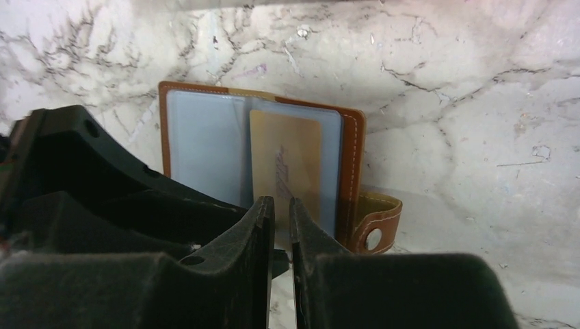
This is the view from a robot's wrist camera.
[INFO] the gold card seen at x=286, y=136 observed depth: 0.157 m
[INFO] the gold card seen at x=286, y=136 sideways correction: right 0.003 m
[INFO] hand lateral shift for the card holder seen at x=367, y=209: right 0.046 m
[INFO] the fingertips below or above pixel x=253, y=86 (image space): below
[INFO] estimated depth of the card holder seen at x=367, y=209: 0.158 m
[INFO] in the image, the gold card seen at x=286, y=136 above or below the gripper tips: above
